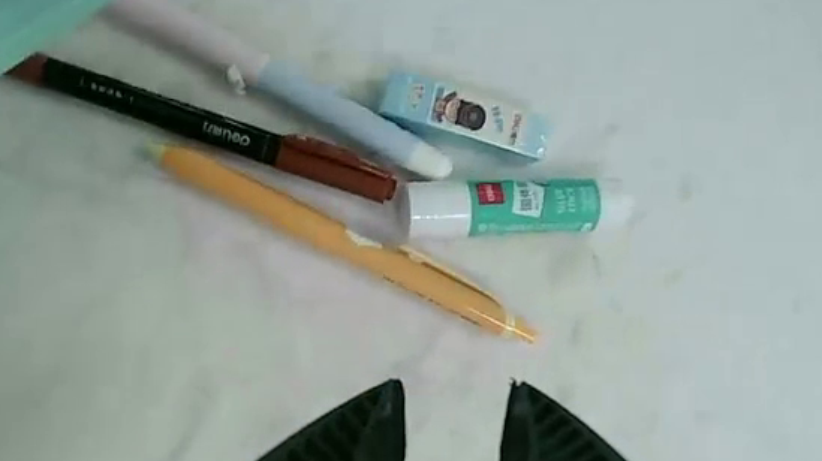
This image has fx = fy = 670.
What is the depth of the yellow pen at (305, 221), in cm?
24.5
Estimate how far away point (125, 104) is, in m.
0.226
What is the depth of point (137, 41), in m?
0.237
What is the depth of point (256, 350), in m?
0.237
